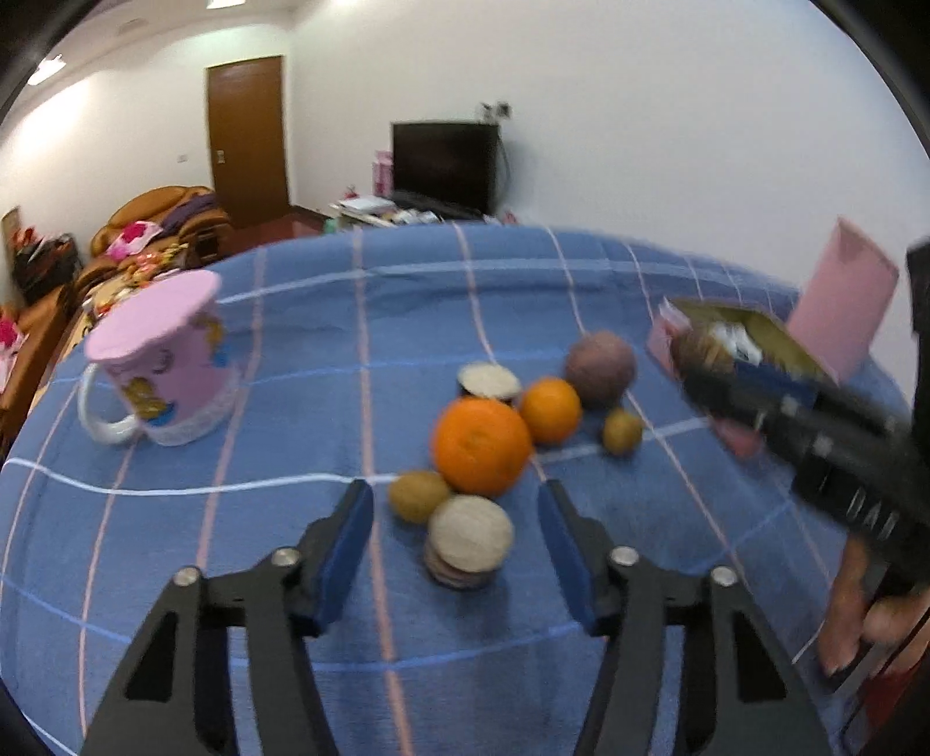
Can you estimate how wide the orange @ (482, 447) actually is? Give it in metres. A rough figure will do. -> about 0.04 m
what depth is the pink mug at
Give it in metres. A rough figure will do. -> about 0.14 m
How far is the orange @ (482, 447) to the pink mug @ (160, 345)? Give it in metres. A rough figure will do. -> about 0.17 m
